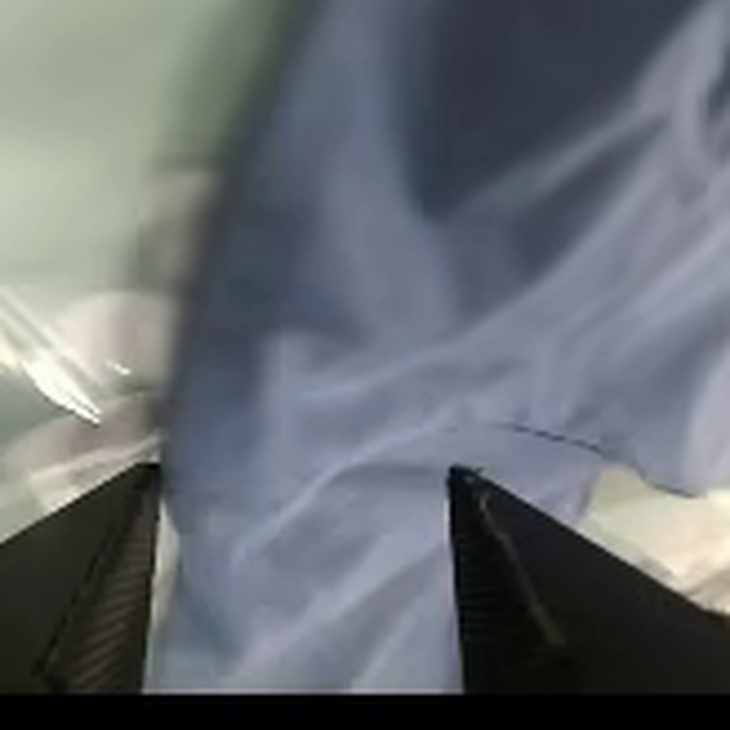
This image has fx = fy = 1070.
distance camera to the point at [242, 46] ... 0.152m
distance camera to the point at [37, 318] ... 0.150m
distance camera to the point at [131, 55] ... 0.138m
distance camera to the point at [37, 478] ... 0.167m
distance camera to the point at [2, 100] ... 0.128m
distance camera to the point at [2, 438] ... 0.157m
